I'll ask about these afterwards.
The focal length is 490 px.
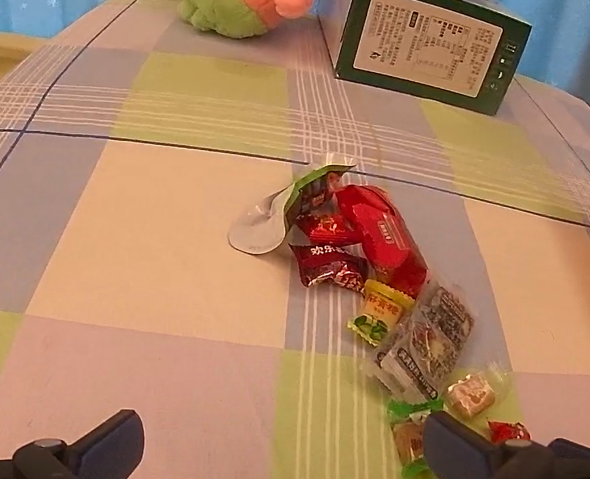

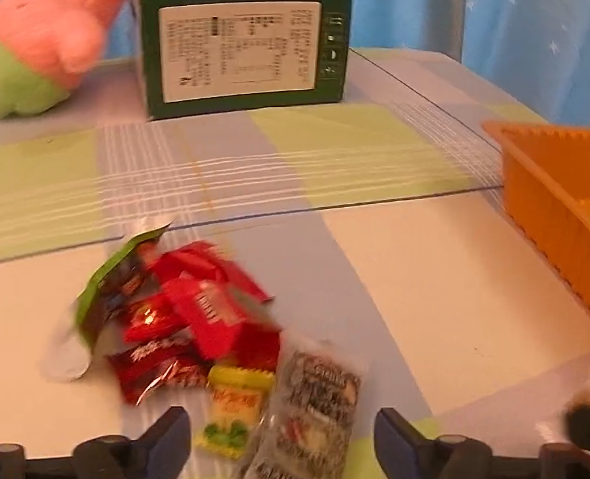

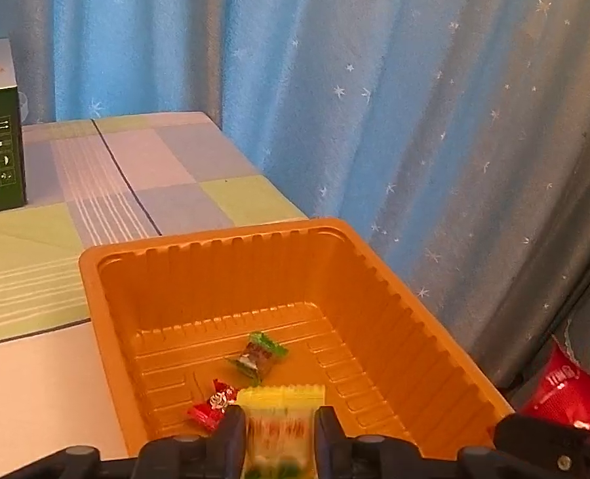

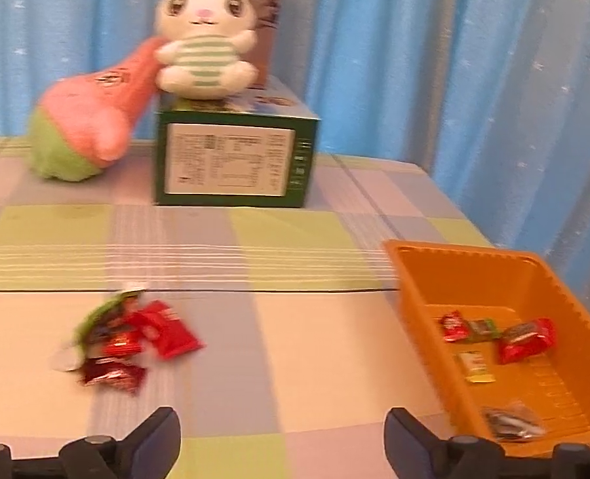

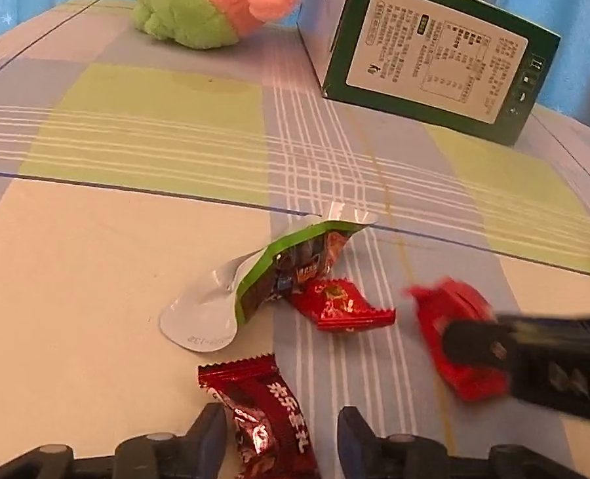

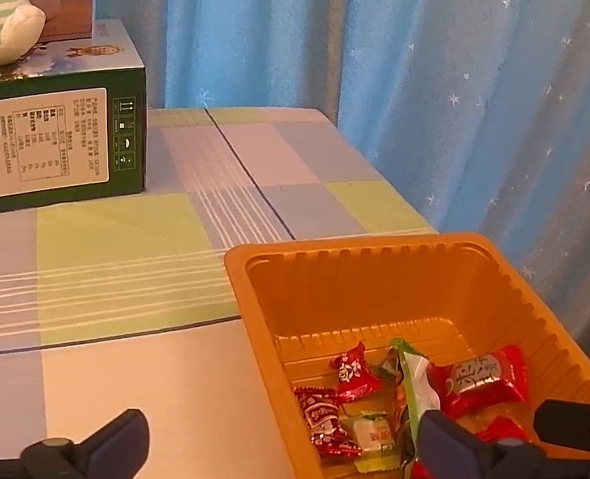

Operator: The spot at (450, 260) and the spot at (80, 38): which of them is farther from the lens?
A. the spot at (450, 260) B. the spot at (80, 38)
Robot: B
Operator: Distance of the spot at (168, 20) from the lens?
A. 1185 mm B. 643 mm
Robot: B
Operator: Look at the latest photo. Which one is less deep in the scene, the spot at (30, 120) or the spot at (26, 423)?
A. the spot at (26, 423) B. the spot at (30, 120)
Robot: A
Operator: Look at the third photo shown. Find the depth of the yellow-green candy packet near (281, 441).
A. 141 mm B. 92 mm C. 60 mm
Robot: A
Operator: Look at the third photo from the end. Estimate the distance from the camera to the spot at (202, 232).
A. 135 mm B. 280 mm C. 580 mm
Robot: C
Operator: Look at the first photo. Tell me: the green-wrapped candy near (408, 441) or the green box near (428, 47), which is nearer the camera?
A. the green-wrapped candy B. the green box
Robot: A
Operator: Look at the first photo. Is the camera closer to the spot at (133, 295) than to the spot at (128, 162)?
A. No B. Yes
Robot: B
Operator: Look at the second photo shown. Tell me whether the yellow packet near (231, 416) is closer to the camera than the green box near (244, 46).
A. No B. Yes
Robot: B
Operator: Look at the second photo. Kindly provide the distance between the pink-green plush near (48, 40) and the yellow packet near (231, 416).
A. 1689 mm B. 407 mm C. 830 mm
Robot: B
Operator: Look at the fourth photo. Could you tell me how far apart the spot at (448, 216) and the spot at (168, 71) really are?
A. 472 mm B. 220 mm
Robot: A
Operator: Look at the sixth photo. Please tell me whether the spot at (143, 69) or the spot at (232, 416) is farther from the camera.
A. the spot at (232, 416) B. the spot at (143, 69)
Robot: B
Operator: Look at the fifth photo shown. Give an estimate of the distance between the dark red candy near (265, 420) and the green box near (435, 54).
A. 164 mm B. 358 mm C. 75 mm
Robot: B
